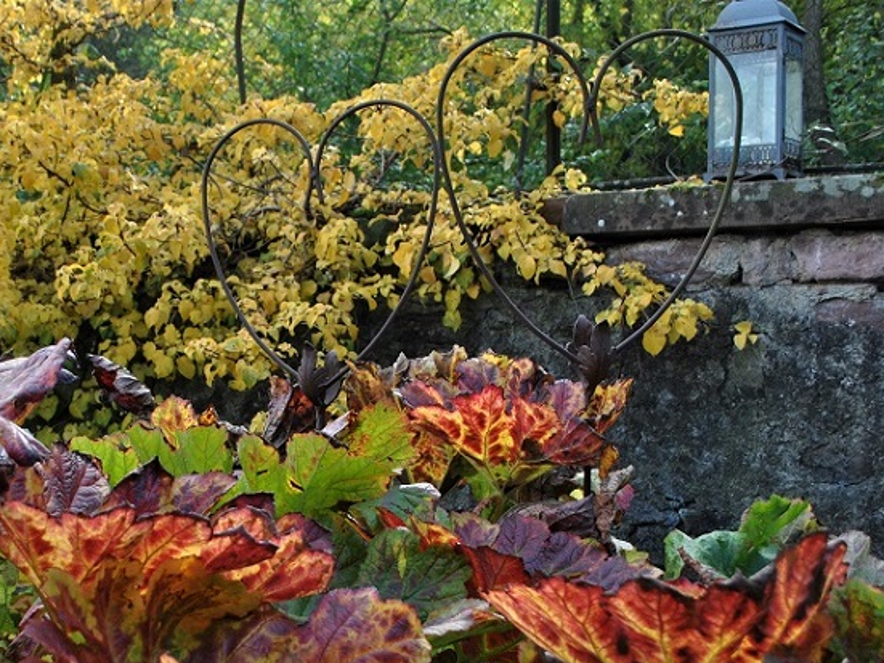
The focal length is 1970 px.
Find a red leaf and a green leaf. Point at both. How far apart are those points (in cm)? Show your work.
Red leaf: at (677, 625), depth ≈ 148.0 cm
Green leaf: at (742, 541), depth ≈ 195.2 cm
Offset in the image plane ≈ 15.9 cm
Depth offset = 195.2 − 148.0 = 47.2 cm
Distance = √(offset in the image plane² + depth offset²) = √(15.9² + 47.2²) = 49.8 cm
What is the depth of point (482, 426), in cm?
231.4
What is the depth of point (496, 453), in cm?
234.0
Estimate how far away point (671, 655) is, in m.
1.496
